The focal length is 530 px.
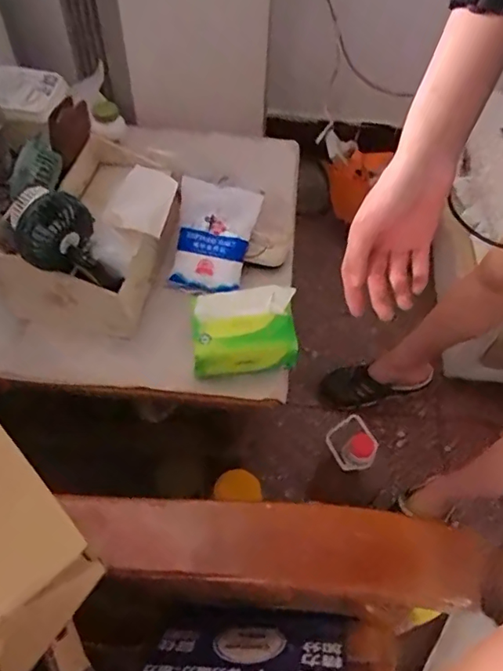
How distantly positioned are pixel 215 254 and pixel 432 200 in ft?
1.287

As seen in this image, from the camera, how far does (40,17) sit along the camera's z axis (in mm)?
1241

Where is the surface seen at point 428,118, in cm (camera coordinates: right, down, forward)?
(13.9, -16.9, 41.8)

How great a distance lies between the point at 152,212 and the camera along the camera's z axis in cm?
75.1

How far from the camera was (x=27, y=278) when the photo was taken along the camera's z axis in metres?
0.665

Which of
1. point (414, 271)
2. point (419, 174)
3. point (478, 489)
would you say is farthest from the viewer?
point (478, 489)

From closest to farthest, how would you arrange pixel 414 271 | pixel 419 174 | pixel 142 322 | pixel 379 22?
pixel 419 174
pixel 414 271
pixel 142 322
pixel 379 22

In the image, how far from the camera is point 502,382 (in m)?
1.227

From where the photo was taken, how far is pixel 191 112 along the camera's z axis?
1.232m

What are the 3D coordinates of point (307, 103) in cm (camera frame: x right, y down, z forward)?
(15.9, -64.5, 151.1)

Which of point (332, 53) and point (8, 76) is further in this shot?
point (332, 53)

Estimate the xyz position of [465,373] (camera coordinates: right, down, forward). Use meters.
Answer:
(0.508, 0.091, 1.223)

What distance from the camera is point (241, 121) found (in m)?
1.360

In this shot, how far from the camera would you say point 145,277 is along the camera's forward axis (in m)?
0.760

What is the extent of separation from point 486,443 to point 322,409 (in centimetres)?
38.4

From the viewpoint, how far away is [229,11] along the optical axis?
120.7cm

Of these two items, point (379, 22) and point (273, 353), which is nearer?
point (273, 353)

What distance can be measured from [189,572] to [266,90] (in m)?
1.218

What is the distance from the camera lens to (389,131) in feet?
5.695

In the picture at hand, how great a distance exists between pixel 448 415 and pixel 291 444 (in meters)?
0.378

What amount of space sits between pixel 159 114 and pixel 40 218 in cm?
64.5

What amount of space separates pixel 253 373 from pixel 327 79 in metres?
1.137

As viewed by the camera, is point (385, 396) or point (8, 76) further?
point (385, 396)
